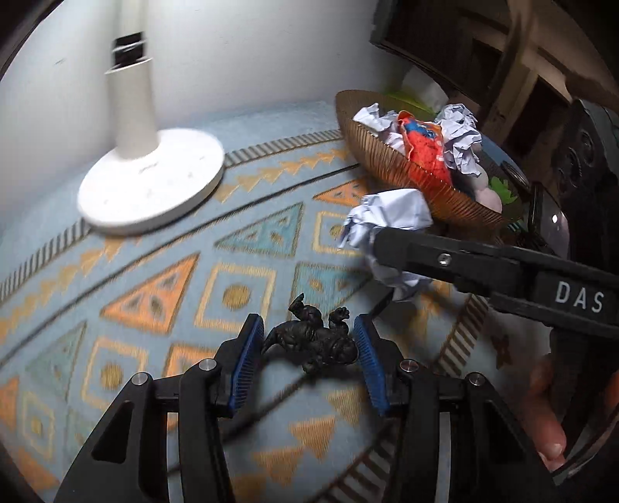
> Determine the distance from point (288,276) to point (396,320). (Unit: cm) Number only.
8.3
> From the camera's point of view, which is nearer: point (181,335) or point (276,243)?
point (181,335)
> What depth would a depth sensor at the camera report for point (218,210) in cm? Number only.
18.1
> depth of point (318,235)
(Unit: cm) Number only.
18.7
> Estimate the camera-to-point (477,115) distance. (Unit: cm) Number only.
112.5
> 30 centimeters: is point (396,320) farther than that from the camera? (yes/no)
No
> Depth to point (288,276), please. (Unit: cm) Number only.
15.9
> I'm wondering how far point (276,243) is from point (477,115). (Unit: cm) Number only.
184.6
